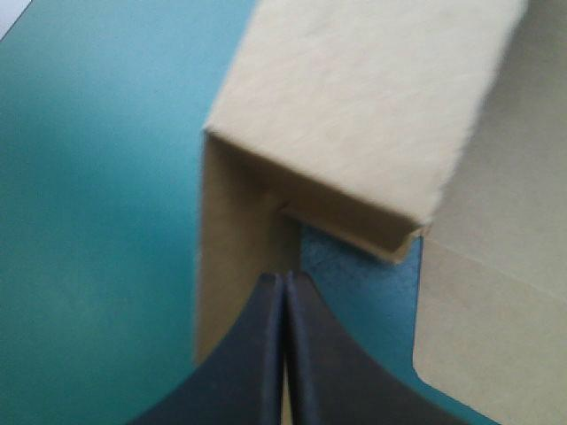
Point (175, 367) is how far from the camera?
358 millimeters
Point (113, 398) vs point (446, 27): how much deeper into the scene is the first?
178 millimeters
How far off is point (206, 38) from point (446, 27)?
274 millimeters
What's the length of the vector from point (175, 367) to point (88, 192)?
175 millimeters
